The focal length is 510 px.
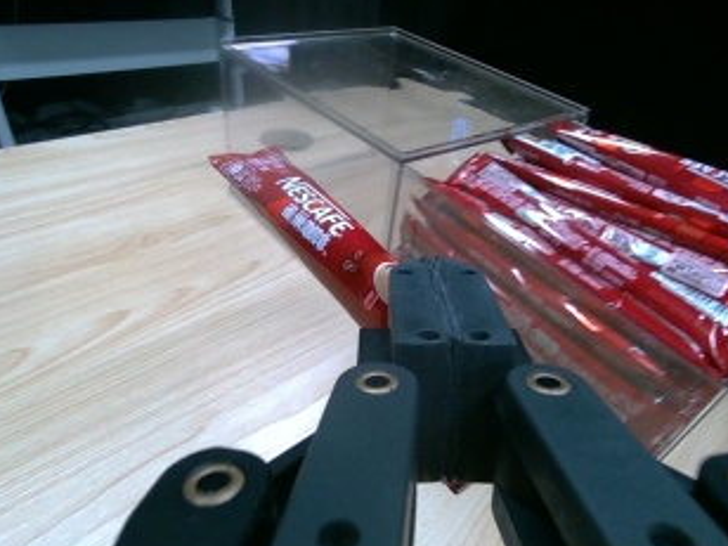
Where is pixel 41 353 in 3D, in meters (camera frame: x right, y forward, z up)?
(-0.162, 0.262, -0.040)

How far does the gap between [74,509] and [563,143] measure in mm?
295

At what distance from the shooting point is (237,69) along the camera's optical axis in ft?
1.071

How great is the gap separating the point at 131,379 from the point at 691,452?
28.2 centimetres

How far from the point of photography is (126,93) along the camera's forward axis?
198.1 cm

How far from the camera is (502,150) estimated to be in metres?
0.276

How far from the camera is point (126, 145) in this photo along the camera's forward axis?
0.438m

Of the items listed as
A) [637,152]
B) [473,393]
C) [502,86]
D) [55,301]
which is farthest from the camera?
[502,86]

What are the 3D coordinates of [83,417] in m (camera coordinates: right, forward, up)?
(-0.127, 0.236, -0.065)

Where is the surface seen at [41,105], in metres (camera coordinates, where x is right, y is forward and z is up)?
(-1.145, 1.847, 0.596)

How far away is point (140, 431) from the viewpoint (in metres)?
0.234

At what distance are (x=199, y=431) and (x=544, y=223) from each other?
0.183m

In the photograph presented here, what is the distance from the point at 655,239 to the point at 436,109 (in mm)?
218

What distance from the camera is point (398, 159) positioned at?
23.1 centimetres

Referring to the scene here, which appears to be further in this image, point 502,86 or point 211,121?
point 211,121

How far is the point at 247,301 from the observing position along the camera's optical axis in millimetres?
307

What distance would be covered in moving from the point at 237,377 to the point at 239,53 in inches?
7.83

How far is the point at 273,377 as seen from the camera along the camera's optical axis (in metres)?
0.265

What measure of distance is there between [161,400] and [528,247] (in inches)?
7.22

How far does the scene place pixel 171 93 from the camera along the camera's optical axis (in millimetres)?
2032

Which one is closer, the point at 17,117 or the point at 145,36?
the point at 145,36

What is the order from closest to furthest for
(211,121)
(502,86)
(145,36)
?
(502,86)
(211,121)
(145,36)
